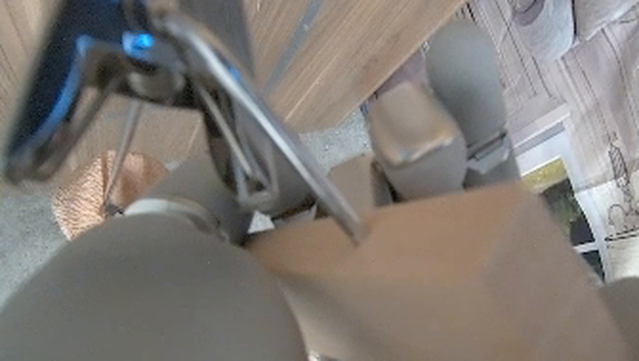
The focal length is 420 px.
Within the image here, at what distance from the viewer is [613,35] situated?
1.585 ft

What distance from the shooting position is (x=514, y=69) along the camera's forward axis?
60.9cm

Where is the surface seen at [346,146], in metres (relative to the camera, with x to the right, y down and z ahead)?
(0.066, -0.067, 0.982)

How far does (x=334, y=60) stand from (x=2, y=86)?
0.387m

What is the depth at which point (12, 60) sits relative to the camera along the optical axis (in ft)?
1.395

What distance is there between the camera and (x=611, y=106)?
19.62 inches

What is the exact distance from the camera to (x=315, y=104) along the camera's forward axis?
2.634ft

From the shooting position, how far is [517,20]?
0.589 m

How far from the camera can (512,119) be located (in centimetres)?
62.7

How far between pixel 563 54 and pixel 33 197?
80.2cm

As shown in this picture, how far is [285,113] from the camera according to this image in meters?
0.785

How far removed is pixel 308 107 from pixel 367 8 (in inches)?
11.03

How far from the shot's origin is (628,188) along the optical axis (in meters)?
0.488

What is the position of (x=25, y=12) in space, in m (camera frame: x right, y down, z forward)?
(-0.224, -0.116, 0.379)

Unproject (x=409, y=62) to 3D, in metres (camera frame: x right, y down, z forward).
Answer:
(0.161, -0.186, 0.760)
